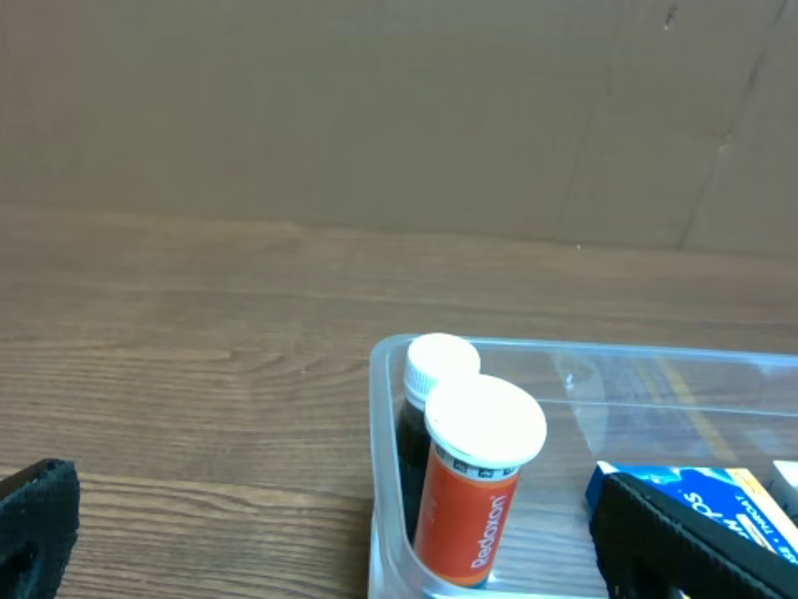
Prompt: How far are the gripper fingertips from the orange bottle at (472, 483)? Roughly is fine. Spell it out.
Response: Seven centimetres.

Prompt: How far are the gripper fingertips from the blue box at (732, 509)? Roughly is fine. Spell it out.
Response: Twenty-six centimetres.

